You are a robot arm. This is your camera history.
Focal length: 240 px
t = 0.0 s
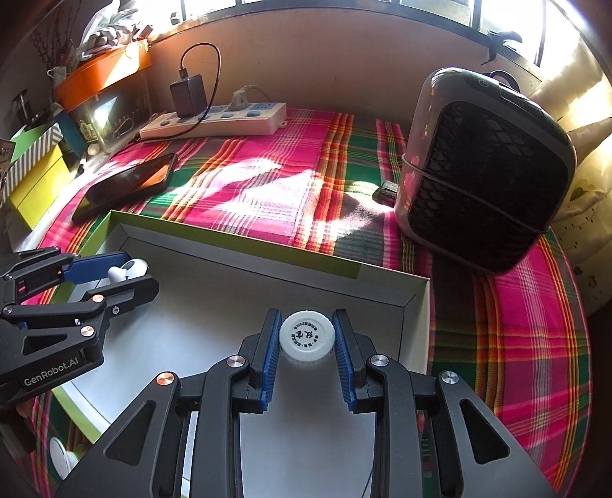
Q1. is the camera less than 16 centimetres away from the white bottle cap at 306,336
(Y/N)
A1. Y.

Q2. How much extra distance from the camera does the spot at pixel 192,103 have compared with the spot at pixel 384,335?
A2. 14.6 centimetres.

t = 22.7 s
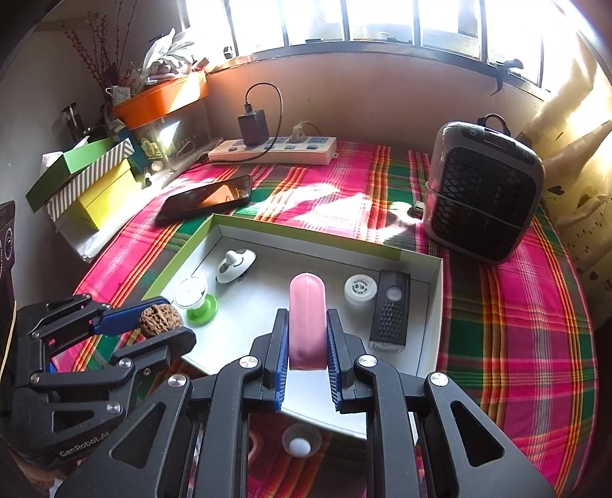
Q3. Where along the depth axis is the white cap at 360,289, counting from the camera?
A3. 18.5 centimetres.

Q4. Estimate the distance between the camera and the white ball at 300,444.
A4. 10.5 centimetres.

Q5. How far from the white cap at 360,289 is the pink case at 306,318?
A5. 9.0 centimetres.

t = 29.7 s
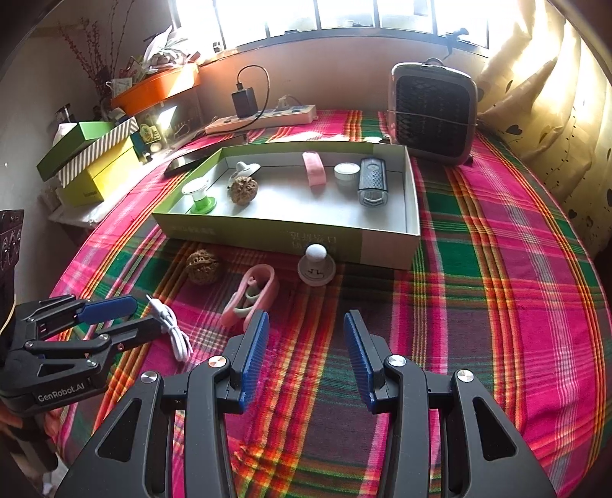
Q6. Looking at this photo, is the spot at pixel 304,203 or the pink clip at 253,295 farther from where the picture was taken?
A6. The spot at pixel 304,203.

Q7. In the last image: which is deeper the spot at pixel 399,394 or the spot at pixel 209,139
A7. The spot at pixel 209,139.

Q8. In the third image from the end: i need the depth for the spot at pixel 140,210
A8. 19.9 centimetres.

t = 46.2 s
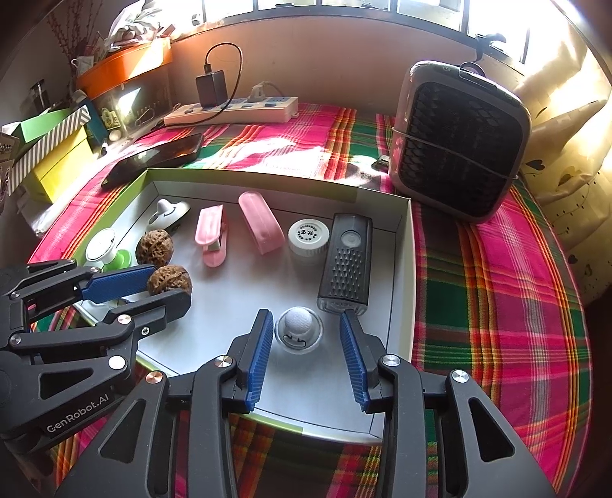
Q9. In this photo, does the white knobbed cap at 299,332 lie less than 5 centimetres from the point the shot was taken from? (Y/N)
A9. N.

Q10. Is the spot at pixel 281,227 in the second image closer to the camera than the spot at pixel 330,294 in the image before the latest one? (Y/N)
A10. N.

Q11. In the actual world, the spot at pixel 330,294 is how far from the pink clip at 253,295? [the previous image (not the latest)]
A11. 5.3 centimetres.

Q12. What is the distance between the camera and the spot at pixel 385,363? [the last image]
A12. 7.7 centimetres.

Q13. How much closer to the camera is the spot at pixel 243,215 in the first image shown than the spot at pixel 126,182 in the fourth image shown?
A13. 5.4 centimetres.

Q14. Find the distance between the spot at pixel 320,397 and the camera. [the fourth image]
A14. 10.9 centimetres.

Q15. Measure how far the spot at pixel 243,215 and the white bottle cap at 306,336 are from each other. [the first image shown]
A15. 12.1 centimetres.

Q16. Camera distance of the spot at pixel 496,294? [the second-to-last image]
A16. 13.5 centimetres.

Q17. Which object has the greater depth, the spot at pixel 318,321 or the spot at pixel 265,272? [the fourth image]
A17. The spot at pixel 265,272.

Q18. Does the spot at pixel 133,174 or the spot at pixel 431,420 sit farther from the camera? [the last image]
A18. The spot at pixel 133,174.

